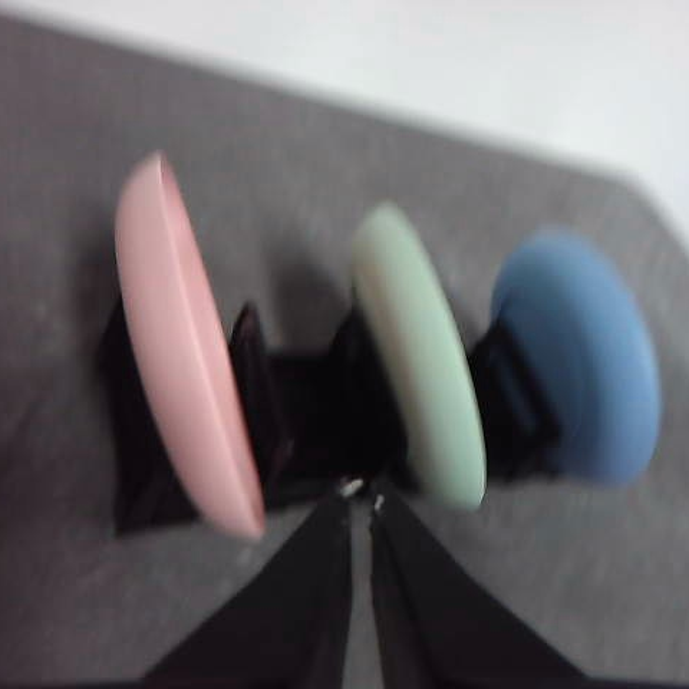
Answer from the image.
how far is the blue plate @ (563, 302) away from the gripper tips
35.2 centimetres.
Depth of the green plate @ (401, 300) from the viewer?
It's roughly 32.9 centimetres from the lens.
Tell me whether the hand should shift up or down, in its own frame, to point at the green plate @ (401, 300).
The gripper should go down.
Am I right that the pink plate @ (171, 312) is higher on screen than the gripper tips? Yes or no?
Yes.
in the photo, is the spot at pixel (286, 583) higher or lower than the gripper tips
The spot at pixel (286, 583) is lower in the photo.
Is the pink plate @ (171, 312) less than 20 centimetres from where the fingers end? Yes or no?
yes
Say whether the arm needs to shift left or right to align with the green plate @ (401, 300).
Right!
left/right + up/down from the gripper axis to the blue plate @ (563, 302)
You'd move 13.5 centimetres right and 5.7 centimetres down.
